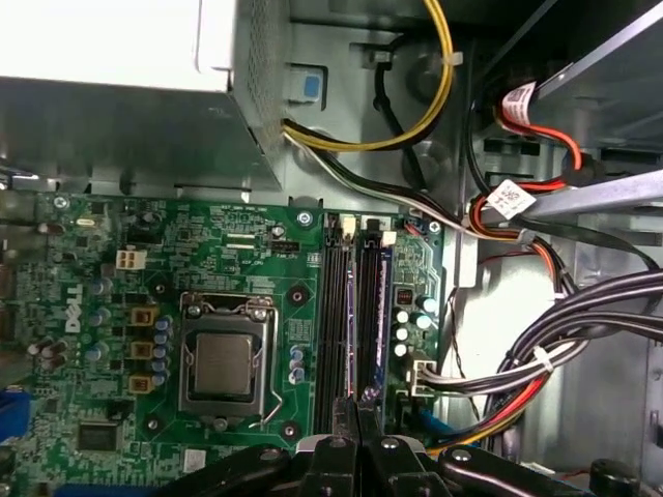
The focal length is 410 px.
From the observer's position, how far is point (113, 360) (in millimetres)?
224

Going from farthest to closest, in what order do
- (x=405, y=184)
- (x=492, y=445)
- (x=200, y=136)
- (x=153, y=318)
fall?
1. (x=405, y=184)
2. (x=153, y=318)
3. (x=492, y=445)
4. (x=200, y=136)

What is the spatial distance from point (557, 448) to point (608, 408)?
0.135 ft

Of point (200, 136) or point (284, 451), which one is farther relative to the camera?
point (200, 136)

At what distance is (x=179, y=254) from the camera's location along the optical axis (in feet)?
0.741

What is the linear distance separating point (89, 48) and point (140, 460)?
0.716ft

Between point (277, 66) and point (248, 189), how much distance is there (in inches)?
3.14

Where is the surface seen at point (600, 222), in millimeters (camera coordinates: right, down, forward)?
(118, -14, 178)

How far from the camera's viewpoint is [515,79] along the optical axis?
17.3cm

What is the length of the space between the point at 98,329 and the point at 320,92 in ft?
0.602

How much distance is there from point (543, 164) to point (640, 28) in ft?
0.408

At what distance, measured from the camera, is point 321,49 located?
0.785 ft

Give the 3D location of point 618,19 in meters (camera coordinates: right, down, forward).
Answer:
(0.092, -0.075, 0.130)

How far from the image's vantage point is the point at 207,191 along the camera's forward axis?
0.230 metres

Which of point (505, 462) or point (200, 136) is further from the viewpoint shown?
point (200, 136)

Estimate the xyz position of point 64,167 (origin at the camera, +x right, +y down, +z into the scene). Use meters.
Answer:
(-0.125, -0.041, 0.192)

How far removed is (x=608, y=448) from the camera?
10.04 inches

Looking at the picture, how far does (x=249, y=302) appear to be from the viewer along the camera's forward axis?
22.5 cm

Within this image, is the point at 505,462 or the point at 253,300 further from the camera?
the point at 253,300

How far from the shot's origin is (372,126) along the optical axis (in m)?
0.240

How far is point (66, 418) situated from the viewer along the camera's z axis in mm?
224

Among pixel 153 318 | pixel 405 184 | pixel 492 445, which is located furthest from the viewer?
pixel 405 184

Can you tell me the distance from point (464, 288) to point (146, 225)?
0.187 metres
